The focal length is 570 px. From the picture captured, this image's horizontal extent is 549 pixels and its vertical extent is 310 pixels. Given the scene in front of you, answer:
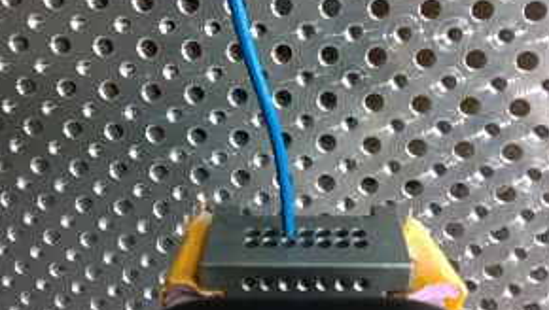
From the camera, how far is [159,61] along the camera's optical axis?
254 mm

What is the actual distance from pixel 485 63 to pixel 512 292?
11.4 centimetres

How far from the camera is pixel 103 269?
302mm

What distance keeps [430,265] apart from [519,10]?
0.468 feet

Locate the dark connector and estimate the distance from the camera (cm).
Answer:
(305, 244), 12.5 cm

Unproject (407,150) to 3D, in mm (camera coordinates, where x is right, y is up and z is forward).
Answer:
(59, 2, 251)

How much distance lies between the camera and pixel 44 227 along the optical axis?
298mm

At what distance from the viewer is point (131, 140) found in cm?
27.1

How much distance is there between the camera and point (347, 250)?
0.394ft

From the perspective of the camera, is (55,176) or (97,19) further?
(55,176)

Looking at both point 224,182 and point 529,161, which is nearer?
point 529,161

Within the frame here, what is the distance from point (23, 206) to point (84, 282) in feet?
0.166

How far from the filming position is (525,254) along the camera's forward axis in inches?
10.34

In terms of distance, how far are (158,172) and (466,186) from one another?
145mm

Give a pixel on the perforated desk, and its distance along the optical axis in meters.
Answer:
[508,103], 0.235 meters

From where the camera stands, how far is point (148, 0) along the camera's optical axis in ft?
0.819

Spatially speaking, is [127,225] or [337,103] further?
[127,225]

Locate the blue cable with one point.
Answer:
(250,72)

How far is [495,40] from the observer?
0.227 m

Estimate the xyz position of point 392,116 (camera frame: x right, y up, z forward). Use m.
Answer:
(0.051, 0.017, 0.246)
